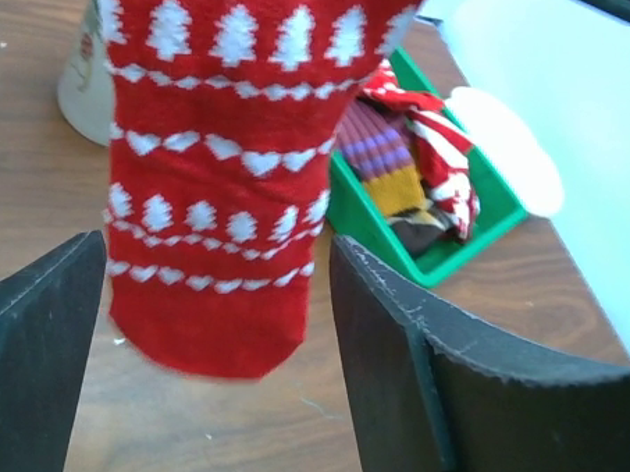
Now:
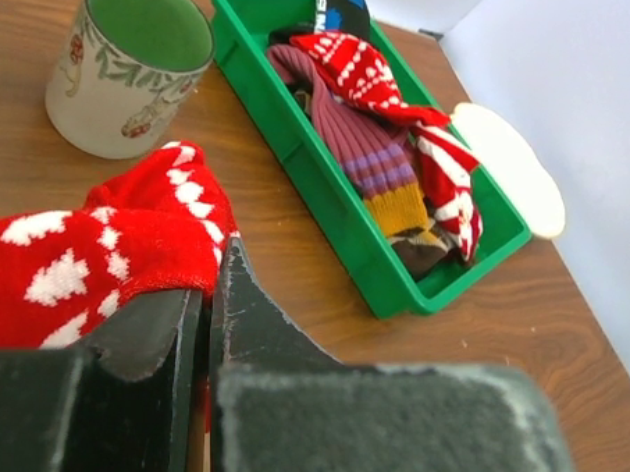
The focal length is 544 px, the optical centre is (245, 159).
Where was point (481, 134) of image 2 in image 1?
[479, 117]
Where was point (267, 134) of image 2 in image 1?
hidden
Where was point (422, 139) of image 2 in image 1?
[417, 123]
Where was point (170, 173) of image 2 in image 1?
moved
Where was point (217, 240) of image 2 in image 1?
moved
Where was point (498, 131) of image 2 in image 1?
[495, 114]
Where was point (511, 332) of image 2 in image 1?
[508, 306]
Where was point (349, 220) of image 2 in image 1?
[349, 202]
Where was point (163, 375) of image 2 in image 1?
on the gripper
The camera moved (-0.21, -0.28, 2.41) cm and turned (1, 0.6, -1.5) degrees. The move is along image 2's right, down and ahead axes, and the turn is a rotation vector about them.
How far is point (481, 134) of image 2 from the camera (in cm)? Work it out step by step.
In image 1: (479, 117)
Lens distortion: small
Without the rotation = (479, 117) rotated by (-1, -0.6, 1.5) degrees = (473, 133)
Parallax in x = 473 - 481 = -8 px, too small to triangulate
Depth ≈ 76.0 cm
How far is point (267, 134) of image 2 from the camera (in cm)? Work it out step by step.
In image 1: hidden, so can't triangulate
Depth ≈ 54.0 cm
